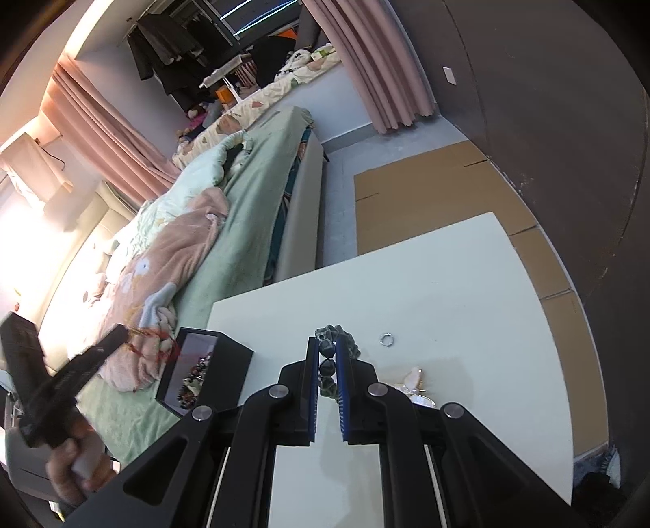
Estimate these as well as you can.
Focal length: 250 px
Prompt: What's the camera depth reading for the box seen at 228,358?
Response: About 266 millimetres

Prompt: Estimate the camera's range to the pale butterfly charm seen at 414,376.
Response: About 187 millimetres

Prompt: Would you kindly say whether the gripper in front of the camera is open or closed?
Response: Nearly closed, around a beaded item

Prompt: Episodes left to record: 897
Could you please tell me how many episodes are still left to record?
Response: 897 episodes

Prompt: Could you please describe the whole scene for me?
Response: A gripper holds a dark, shiny beaded item over a white table, where a small ring and a pale butterfly-shaped piece also lie. To the left are an open black box with beaded items inside, a hand on another device, and a bed with green and pink bedding. Pink curtains hang around a window in the background, and flat brown cardboard lies on the floor to the right.

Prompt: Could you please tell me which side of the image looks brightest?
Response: The left side

